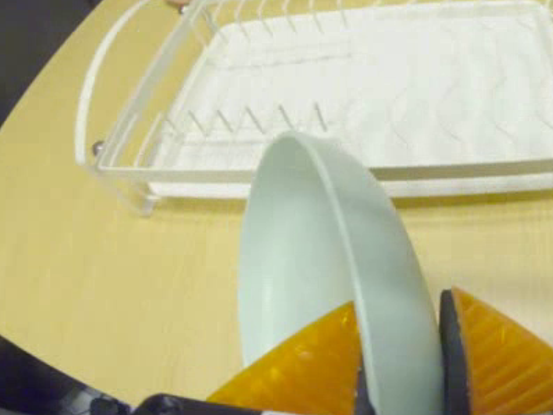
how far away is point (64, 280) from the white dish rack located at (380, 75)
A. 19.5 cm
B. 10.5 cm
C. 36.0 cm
C. 36.0 cm

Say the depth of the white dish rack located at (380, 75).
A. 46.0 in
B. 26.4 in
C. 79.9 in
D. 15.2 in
D. 15.2 in

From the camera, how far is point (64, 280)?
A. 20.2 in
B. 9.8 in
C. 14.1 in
C. 14.1 in

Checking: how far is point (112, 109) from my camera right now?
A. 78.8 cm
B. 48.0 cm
B. 48.0 cm

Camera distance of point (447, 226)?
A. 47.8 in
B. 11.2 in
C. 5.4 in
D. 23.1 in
B. 11.2 in

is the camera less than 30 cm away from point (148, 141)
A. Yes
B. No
B. No

